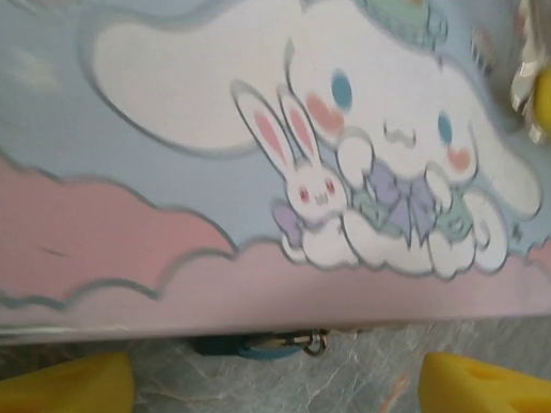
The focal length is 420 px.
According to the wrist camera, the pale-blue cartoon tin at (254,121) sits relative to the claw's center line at 6 cm up.
